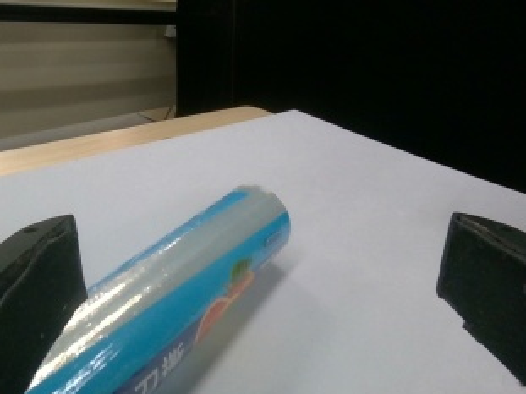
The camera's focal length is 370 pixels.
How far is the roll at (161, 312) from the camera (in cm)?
18.3
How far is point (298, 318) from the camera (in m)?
0.242
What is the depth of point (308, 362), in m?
0.214
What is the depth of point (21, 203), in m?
0.312
